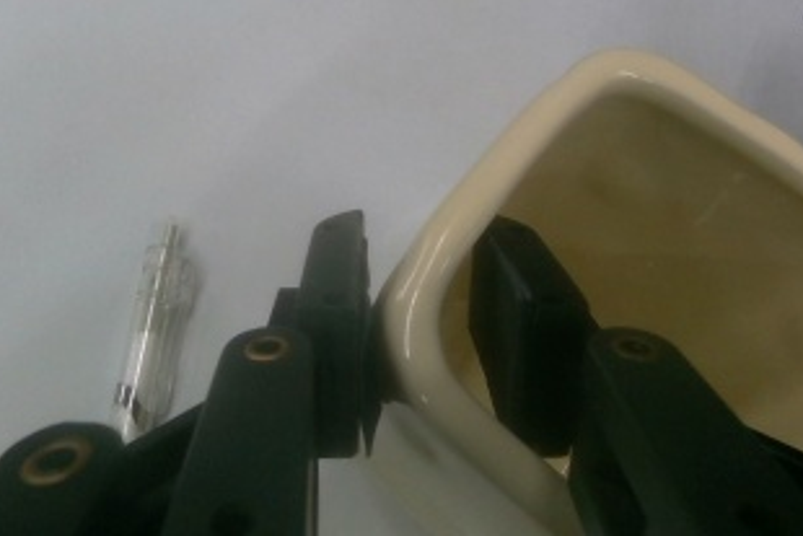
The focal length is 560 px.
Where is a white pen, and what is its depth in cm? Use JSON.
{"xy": [169, 283], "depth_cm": 18.1}
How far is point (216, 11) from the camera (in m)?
0.233
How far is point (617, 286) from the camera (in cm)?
14.5
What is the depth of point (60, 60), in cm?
21.1
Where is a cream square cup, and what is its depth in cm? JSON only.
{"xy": [729, 249], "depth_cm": 10.2}
